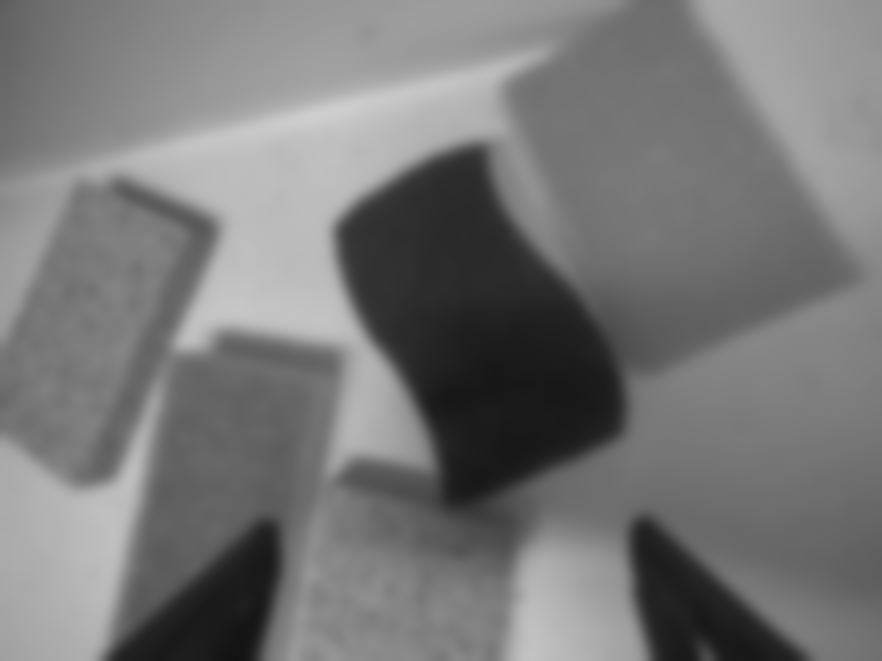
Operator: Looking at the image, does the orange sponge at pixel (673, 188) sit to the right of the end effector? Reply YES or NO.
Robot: YES
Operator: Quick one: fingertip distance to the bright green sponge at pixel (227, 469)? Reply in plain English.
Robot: It's 10.1 centimetres.
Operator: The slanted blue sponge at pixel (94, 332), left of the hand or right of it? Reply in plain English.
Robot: Confirmed: left.
